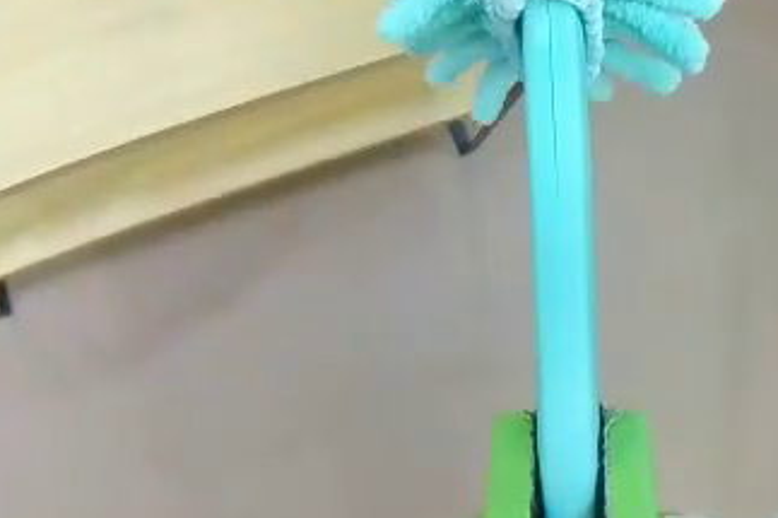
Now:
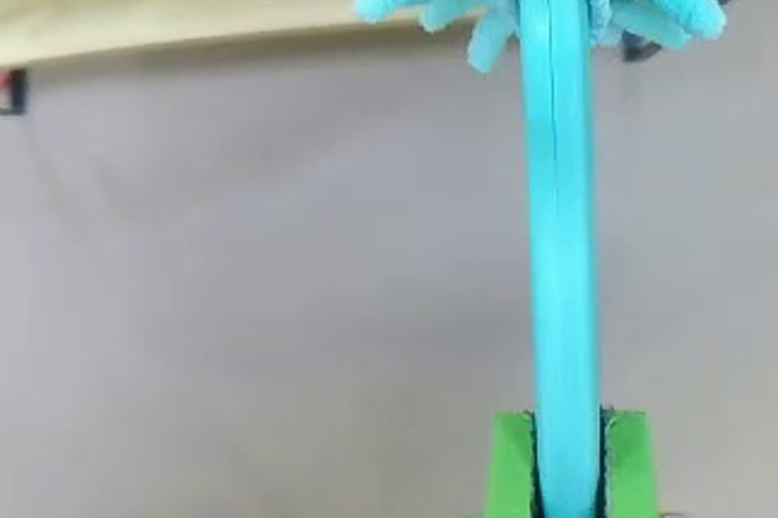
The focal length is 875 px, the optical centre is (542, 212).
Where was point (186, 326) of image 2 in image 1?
[185, 445]
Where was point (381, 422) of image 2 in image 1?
[356, 477]
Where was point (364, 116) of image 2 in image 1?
[279, 248]
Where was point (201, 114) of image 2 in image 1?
[153, 278]
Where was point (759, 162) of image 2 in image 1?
hidden
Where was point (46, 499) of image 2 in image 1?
out of view
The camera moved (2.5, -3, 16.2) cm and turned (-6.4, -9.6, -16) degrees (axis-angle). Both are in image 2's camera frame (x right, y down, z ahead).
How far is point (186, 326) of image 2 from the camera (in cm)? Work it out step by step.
Same point in image 1: (185, 445)
Lens distortion: too large to triangulate
Depth ≈ 51.1 cm
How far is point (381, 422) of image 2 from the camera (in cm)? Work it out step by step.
Same point in image 1: (356, 477)
Lens distortion: too large to triangulate
Depth ≈ 52.5 cm
